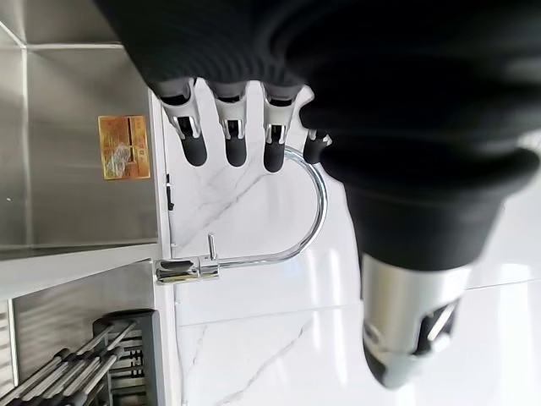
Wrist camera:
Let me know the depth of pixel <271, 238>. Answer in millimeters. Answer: The camera is 598 millimeters from pixel <271, 238>.
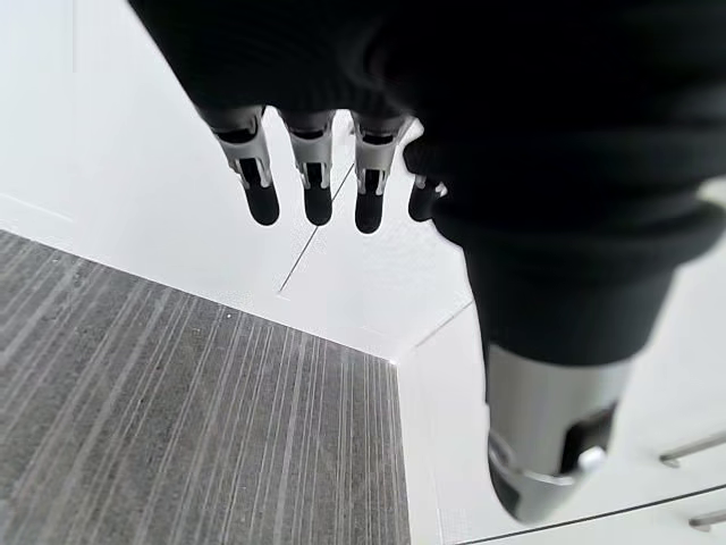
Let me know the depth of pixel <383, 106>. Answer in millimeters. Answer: The camera is 71 millimeters from pixel <383, 106>.
